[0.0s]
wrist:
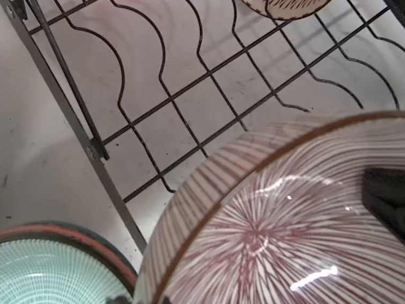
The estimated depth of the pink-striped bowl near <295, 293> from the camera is 15.4 cm.
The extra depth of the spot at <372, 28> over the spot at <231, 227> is 20.2 cm.
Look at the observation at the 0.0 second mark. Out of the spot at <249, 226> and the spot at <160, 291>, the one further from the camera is the spot at <249, 226>.
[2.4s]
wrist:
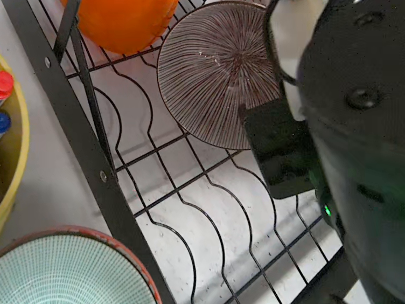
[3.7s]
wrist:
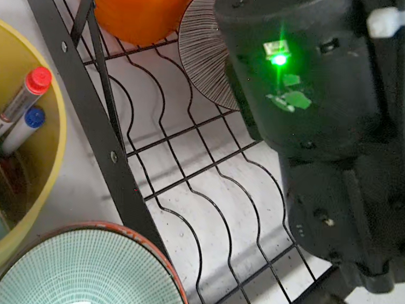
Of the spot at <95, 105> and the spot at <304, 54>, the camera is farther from the spot at <95, 105>.
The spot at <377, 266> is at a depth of 17.1 cm.
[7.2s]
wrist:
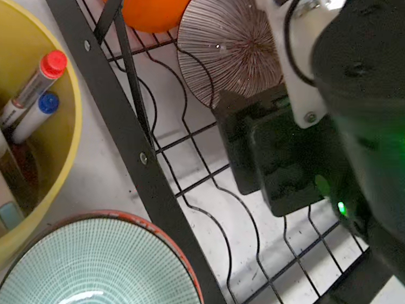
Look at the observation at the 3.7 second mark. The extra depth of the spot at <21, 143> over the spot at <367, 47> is 7.7 cm.
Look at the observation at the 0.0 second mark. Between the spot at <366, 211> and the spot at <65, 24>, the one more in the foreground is the spot at <366, 211>.
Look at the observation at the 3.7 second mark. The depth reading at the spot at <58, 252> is 20.8 cm.
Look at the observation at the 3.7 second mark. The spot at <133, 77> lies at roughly 36.0 cm from the camera.
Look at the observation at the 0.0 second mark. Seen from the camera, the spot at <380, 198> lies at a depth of 13.7 cm.
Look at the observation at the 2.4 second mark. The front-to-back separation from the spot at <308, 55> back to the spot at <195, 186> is 25.6 cm.
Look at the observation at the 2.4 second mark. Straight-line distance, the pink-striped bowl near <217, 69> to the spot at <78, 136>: 12.9 cm.
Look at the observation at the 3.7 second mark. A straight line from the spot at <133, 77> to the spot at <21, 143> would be 18.1 cm long.
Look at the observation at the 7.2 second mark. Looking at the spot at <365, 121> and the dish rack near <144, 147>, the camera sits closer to the spot at <365, 121>.
